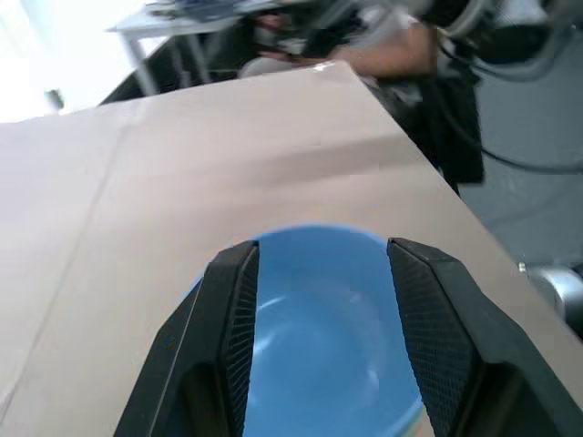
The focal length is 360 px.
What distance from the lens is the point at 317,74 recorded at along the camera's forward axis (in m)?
0.65

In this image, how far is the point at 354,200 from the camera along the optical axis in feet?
1.16

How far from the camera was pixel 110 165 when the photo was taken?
493 mm

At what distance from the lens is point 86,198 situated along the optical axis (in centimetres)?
43.9

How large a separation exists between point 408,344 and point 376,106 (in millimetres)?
458

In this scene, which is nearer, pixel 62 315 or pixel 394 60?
pixel 62 315

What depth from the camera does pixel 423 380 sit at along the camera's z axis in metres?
0.08

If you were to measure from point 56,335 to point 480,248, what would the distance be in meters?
0.35

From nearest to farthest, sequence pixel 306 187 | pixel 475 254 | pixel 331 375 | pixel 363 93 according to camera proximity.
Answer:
pixel 331 375
pixel 475 254
pixel 306 187
pixel 363 93

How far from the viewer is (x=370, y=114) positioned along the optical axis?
0.48m

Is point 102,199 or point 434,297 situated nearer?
point 434,297

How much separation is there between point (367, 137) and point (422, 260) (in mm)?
375

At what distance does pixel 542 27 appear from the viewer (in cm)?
32.6

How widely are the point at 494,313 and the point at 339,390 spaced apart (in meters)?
0.16

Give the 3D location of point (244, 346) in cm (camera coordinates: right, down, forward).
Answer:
(-1.0, 2.6, 7.4)

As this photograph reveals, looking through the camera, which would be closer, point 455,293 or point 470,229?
point 455,293

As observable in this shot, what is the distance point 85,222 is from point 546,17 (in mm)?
502

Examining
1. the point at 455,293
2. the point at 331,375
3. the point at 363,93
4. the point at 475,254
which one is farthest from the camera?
the point at 363,93

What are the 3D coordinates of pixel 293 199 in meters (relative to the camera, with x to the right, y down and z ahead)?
(0.002, -0.021, 0.370)

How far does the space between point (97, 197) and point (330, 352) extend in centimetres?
35.7

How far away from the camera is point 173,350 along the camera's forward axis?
0.208ft

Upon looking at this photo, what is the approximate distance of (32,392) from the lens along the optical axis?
0.852ft

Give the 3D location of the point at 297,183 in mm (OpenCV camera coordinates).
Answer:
(6, -40, 388)
